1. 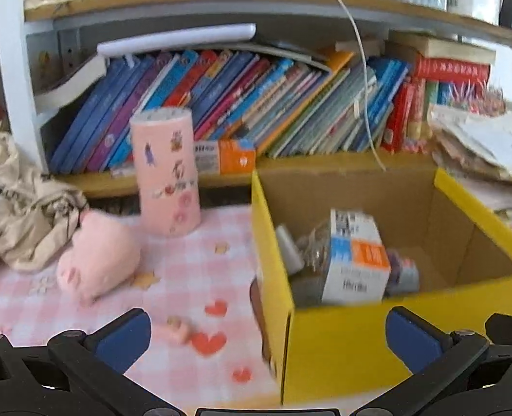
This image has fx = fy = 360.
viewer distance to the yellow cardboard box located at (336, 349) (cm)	23
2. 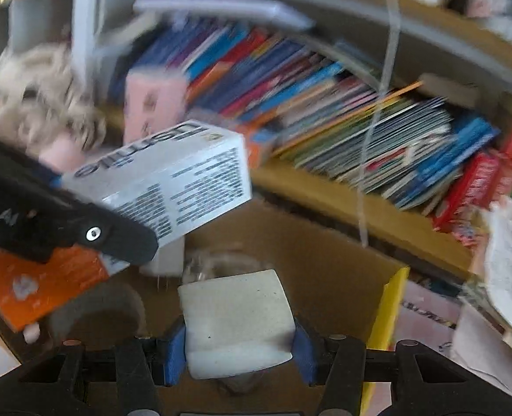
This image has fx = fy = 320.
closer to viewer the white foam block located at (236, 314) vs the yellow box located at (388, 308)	white foam block
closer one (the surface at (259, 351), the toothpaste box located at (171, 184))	surface at (259, 351)
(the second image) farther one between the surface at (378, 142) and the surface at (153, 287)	surface at (378, 142)
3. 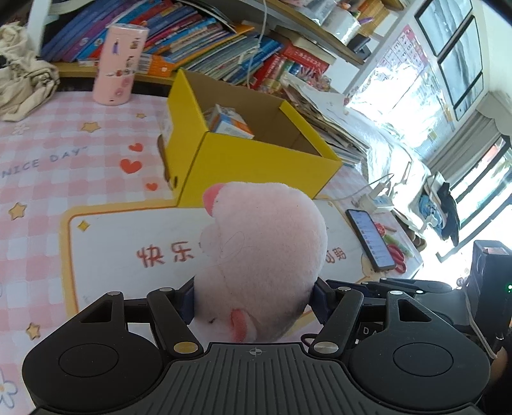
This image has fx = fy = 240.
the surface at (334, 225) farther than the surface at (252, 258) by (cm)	34
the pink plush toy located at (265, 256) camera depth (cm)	11
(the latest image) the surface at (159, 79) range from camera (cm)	45
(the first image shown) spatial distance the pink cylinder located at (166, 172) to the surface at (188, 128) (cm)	6
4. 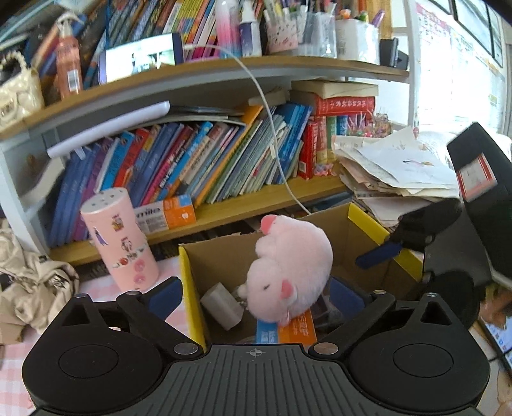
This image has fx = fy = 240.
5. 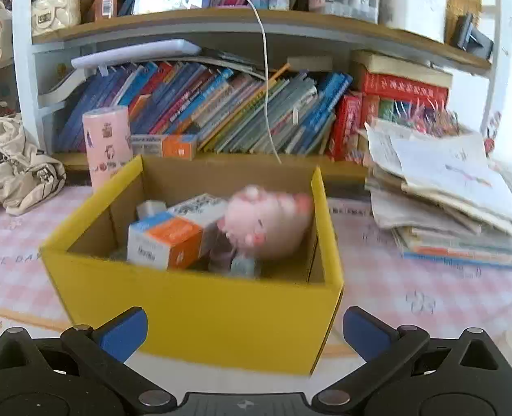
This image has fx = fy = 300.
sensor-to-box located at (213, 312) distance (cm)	21
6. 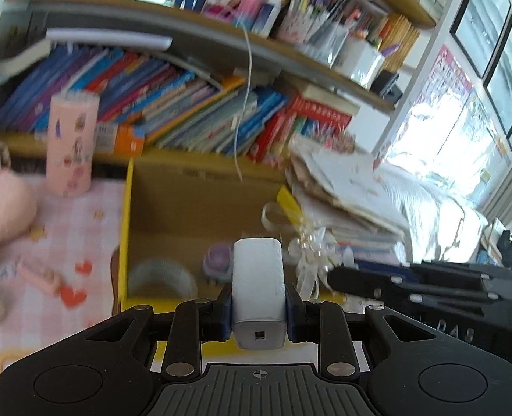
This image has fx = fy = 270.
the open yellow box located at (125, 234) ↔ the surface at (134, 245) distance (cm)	16
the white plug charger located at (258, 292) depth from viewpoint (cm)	12
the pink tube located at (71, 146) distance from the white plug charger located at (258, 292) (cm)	37
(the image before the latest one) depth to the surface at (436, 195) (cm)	35
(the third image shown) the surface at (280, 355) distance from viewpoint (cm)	6
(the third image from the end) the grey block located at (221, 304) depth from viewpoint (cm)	27
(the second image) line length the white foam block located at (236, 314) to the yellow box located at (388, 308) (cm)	12
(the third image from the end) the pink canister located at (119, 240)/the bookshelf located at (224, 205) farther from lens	bookshelf
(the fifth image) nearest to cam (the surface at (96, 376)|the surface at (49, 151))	surface at (96, 376)
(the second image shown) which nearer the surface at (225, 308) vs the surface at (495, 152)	surface at (225, 308)
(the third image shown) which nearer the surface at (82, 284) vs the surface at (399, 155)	surface at (82, 284)
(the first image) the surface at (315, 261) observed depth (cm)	42
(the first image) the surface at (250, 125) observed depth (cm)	61
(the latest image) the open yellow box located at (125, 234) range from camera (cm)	22
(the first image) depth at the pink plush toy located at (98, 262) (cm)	36
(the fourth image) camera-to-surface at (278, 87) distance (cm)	53
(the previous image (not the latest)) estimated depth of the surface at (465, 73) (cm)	49
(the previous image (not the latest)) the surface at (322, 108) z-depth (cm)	57
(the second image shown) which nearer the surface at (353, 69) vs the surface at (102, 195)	surface at (102, 195)
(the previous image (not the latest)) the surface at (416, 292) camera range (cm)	35
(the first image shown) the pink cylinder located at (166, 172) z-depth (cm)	44
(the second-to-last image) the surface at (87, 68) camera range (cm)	50
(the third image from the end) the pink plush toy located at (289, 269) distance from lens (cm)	19
